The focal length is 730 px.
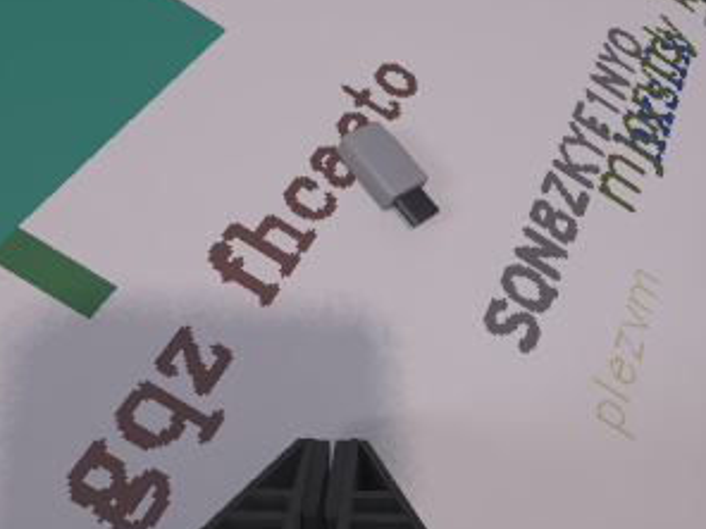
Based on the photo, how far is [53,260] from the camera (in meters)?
0.131

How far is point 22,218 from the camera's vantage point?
0.133m

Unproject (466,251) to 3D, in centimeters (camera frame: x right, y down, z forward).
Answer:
(2.5, -0.3, 16.1)

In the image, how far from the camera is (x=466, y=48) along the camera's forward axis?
0.639ft

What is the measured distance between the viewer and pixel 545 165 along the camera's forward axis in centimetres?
18.3

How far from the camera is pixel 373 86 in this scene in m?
0.176

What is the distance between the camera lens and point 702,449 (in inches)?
6.13

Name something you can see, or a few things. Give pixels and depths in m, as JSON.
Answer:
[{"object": "plug", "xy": [387, 172], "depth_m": 0.156}]

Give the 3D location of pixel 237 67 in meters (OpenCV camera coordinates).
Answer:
(-0.025, -0.044, 0.166)

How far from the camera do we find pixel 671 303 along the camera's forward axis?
174 mm

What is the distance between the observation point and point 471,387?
0.145 metres
